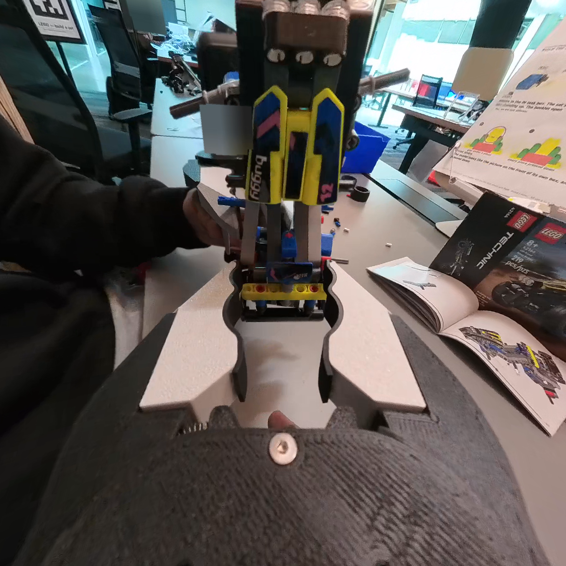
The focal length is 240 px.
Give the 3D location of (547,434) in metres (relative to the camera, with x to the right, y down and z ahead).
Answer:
(0.262, 0.150, 0.235)

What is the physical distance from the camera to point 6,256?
0.28 m

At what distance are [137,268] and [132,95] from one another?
11.046 ft

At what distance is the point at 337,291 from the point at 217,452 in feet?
0.24

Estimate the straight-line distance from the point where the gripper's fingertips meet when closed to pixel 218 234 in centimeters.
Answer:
11.7

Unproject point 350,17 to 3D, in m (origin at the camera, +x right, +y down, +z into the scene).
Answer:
(0.021, -0.084, 0.075)

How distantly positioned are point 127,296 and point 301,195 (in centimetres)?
29.7

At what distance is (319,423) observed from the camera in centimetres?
21.1

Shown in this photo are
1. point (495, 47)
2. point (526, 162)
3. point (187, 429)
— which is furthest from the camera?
point (495, 47)

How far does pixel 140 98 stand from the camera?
2518mm

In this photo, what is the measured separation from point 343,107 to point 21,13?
1304 mm

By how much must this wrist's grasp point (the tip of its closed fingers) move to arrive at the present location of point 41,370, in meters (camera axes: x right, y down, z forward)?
(-0.185, 0.082, 0.029)

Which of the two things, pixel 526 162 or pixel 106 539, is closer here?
pixel 106 539

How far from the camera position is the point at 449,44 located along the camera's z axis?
418.5 cm

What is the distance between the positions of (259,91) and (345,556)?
0.12 meters

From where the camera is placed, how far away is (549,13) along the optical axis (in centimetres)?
381.0

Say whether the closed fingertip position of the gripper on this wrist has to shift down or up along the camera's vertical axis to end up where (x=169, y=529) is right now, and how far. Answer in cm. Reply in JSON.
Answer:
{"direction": "down", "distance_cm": 5.5}

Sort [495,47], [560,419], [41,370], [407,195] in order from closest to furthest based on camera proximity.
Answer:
1. [41,370]
2. [560,419]
3. [407,195]
4. [495,47]

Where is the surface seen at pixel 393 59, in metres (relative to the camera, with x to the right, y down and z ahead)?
(2.258, -4.555, 4.832)

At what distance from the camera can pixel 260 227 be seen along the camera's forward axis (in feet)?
0.43

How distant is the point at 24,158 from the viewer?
0.844 feet

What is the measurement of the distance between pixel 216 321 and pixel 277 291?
0.04 m

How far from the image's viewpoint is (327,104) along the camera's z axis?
3.25 inches

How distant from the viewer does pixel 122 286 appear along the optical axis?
0.32 meters

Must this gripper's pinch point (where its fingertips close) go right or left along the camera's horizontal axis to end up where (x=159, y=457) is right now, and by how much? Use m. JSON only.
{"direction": "left", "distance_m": 0.025}

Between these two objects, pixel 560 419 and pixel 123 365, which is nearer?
pixel 123 365

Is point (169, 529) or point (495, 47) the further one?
point (495, 47)
